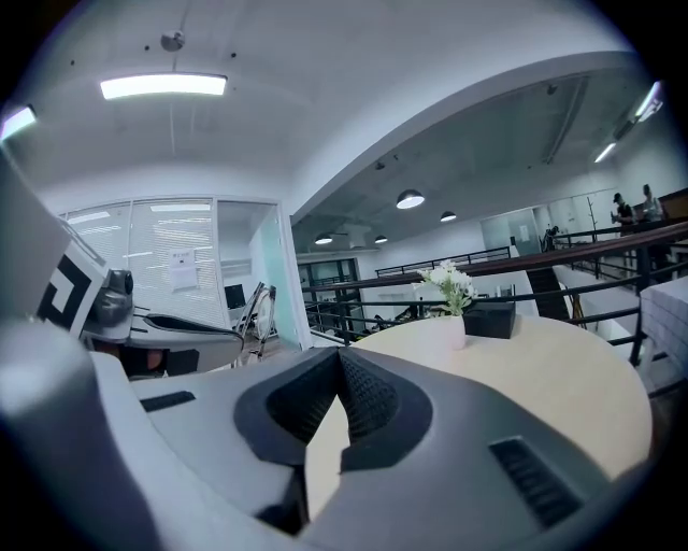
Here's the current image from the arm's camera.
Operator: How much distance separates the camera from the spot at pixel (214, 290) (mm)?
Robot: 1584
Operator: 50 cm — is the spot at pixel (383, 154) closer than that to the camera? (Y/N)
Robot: N
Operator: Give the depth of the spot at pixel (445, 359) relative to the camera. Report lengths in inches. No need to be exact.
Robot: 18
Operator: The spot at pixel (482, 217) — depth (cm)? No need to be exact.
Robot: 430
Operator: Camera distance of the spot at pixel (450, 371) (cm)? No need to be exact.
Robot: 38
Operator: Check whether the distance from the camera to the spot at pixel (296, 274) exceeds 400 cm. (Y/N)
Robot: N
